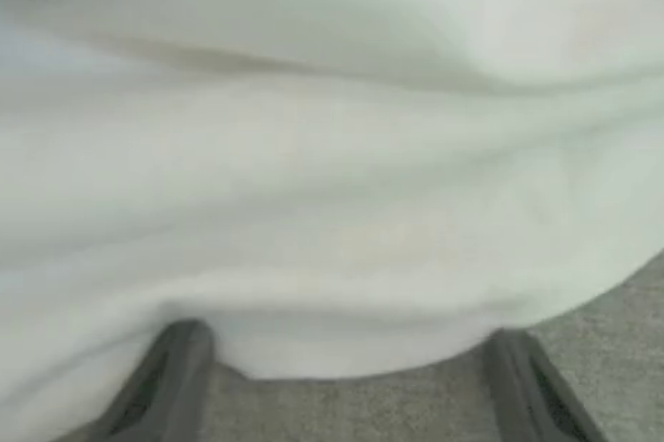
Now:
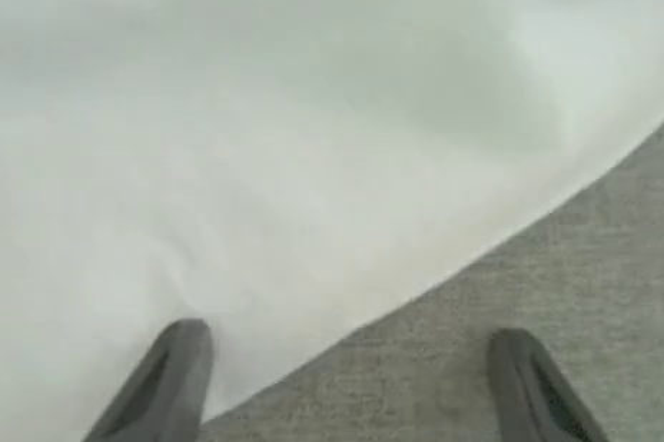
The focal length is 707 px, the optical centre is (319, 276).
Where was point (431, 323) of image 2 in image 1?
out of view
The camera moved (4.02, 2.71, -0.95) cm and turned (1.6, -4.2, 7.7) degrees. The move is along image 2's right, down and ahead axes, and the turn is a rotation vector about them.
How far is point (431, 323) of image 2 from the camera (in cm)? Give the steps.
In image 1: out of view, so can't triangulate
Depth ~ 10.3 cm
